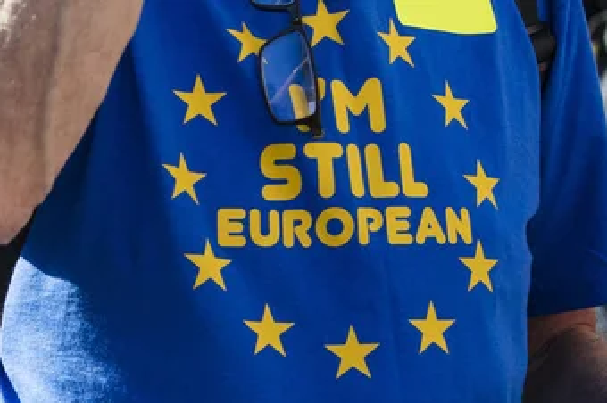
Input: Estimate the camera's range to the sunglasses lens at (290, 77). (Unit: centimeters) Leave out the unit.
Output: 158.9
